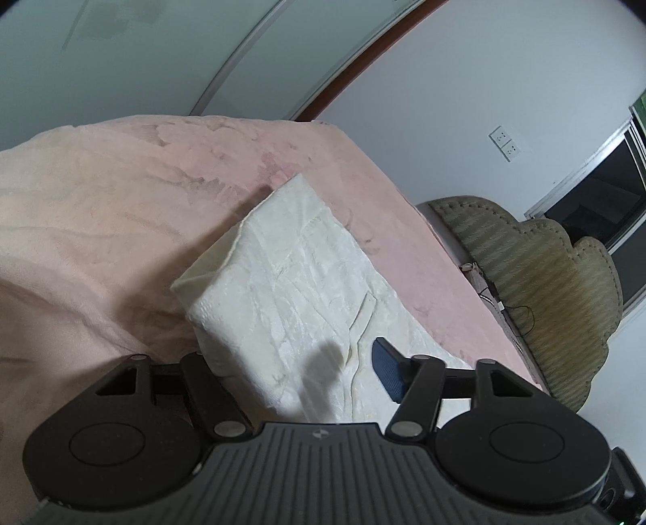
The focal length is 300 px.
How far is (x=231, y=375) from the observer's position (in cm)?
9.1

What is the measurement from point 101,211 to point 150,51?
24.14 inches

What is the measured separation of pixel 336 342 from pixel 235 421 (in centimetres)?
12.2

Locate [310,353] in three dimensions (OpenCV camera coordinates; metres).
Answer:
(-0.004, 0.044, 0.158)

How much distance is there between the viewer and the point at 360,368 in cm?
20.3

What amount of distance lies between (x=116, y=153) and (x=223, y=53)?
0.744 meters

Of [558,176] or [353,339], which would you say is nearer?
[353,339]

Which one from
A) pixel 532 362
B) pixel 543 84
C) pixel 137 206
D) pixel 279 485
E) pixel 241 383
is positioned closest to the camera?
pixel 279 485

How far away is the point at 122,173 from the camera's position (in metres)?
0.148

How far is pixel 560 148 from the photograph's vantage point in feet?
4.014

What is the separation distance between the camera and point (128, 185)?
0.148 m

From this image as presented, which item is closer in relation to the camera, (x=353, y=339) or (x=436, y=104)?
(x=353, y=339)

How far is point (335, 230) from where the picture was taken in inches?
9.42

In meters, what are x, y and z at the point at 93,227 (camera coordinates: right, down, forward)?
(-0.109, -0.021, 0.116)

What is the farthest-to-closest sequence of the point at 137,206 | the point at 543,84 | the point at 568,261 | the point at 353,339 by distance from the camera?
the point at 568,261, the point at 543,84, the point at 353,339, the point at 137,206

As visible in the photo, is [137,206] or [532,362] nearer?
[137,206]

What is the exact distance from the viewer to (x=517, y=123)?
1272mm

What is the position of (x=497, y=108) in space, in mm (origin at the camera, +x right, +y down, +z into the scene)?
(999, -906, 1281)

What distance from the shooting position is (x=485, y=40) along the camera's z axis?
3.698 feet

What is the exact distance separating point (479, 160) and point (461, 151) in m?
0.116

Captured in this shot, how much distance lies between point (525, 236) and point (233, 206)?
5.850 feet

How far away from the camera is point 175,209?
0.166 meters

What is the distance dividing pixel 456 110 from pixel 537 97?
54.0 cm
